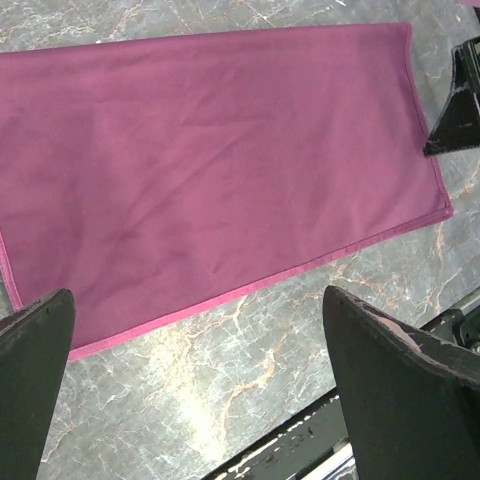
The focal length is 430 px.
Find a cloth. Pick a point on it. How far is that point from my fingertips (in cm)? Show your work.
Where the fingertips would meet: pixel (196, 295), depth ≈ 14.9 cm
Cloth: pixel (196, 162), depth ≈ 38.6 cm
Ahead = object depth - fingertip depth = 38.6 - 14.9 = 23.7 cm
Right of the fingertips ≈ -0.3 cm
Down from the fingertips ≈ -8.9 cm
Total distance = sqrt(ahead^2 + right^2 + down^2) = sqrt(23.7^2 + (-0.3)^2 + (-8.9)^2) = 25.3 cm
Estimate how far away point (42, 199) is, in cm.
32.9
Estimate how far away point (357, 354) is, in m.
0.114
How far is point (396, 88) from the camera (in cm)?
50.4
